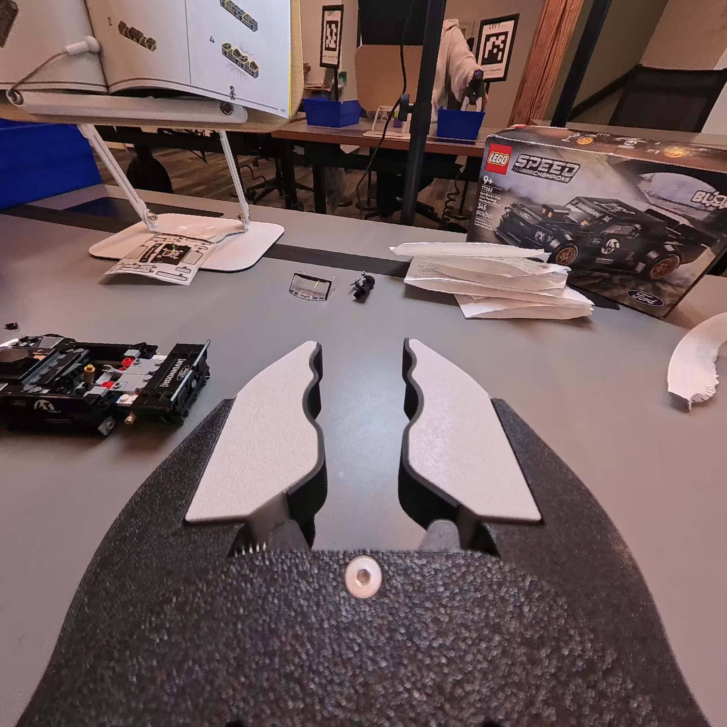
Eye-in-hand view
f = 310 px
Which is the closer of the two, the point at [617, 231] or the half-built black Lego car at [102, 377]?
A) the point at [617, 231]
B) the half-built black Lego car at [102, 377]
B) the half-built black Lego car at [102, 377]
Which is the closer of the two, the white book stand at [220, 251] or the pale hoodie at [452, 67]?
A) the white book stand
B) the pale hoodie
A) the white book stand
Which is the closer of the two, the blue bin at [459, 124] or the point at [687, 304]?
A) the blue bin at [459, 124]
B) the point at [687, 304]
B) the point at [687, 304]
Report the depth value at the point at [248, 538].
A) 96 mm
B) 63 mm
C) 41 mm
B) 63 mm
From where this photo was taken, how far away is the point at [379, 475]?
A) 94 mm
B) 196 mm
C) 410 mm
B) 196 mm
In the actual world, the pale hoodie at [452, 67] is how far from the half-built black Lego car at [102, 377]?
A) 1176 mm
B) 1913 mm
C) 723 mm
B) 1913 mm
